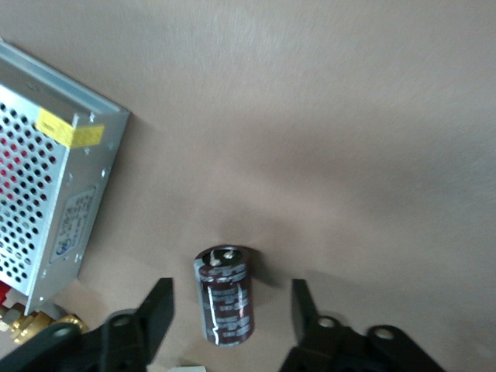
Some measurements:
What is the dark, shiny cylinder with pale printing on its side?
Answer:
A capacitor
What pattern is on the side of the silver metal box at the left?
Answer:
Rows of small round holes
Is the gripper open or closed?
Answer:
Open
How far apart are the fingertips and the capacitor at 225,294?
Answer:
Approx. 1.9 cm.
